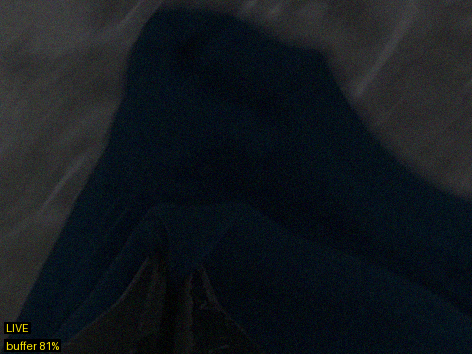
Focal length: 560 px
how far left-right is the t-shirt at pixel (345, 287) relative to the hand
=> 5.2 centimeters to the right
